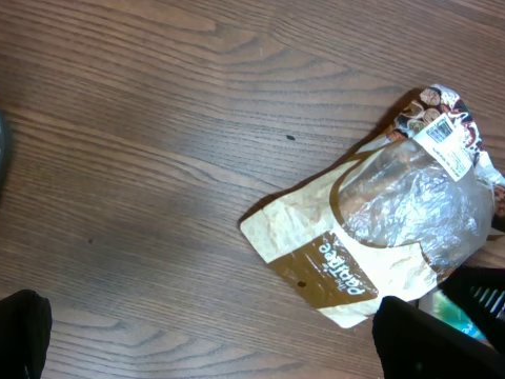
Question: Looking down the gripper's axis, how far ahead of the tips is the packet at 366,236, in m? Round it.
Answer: I'd say 0.16 m.

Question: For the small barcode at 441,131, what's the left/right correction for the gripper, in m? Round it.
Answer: I'd say 0.20 m right.

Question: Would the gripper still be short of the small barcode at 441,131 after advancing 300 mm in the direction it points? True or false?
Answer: false

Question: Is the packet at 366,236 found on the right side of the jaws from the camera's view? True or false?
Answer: true

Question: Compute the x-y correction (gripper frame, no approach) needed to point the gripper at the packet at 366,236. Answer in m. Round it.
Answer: The gripper should go 0.13 m right and 0.08 m down.

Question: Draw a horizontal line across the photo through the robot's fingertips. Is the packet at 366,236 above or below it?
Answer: In the photo, the packet at 366,236 is above the robot's fingertips.

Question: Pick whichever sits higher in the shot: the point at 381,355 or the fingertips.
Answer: The fingertips are higher in the shot.

